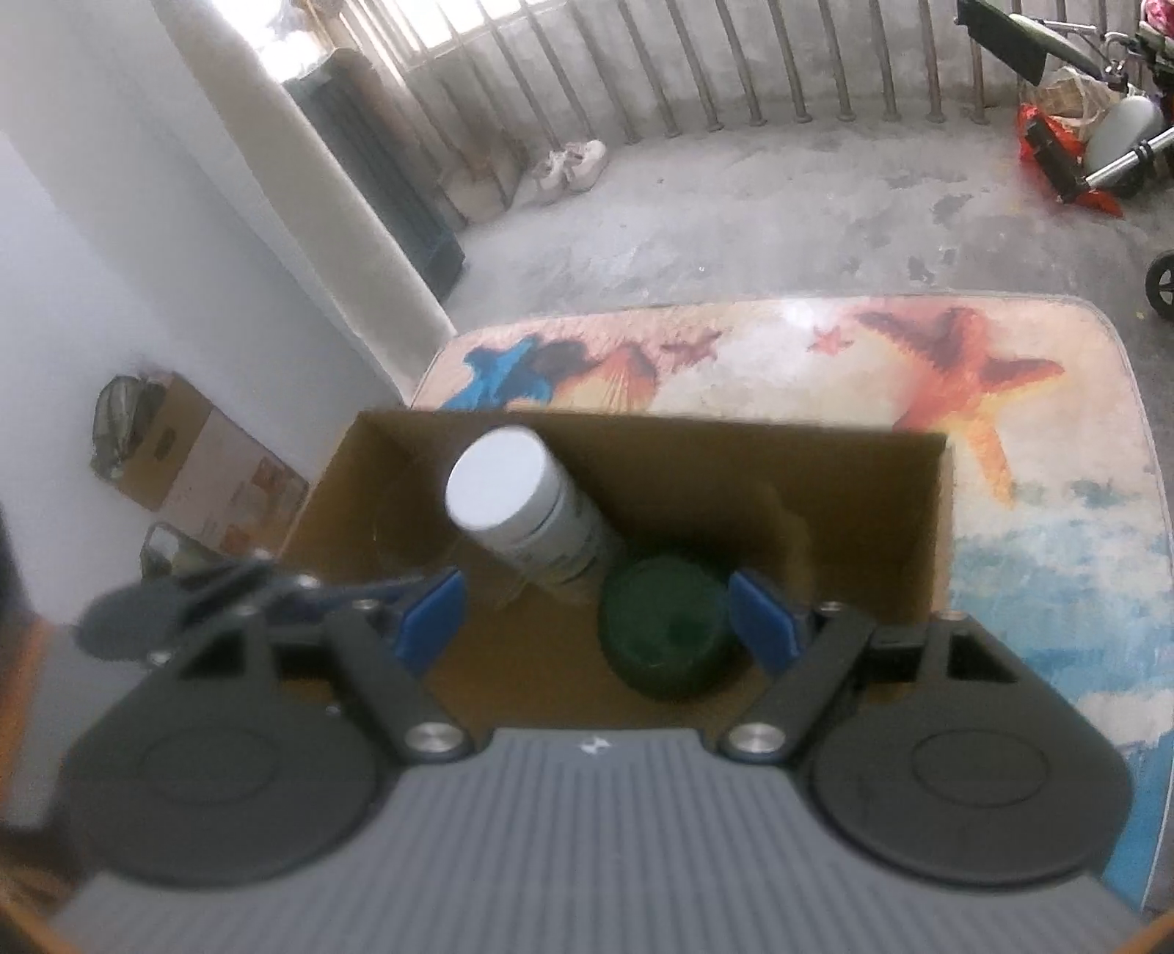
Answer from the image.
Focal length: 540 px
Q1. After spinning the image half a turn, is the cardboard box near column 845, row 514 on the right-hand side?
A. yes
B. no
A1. B. no

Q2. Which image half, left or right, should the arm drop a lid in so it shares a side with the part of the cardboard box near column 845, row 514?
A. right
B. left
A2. A. right

